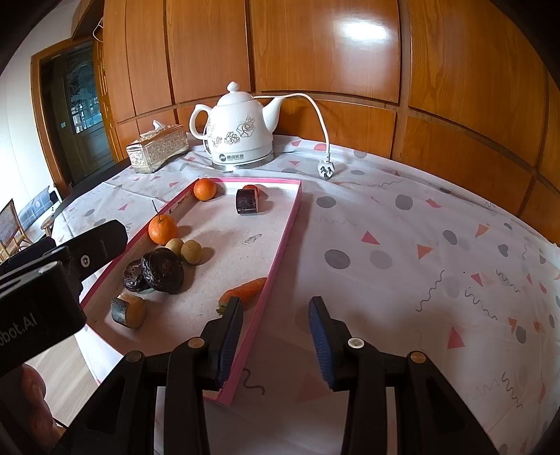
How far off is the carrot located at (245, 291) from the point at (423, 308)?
Approx. 18.4 centimetres.
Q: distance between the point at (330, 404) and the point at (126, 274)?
Approx. 23.2 centimetres.
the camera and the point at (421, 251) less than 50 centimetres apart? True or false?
True.
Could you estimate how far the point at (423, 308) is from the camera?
Approx. 17.9 centimetres.
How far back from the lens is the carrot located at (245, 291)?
Approx. 18.8 centimetres.
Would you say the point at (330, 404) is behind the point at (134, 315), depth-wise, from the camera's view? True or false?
False.
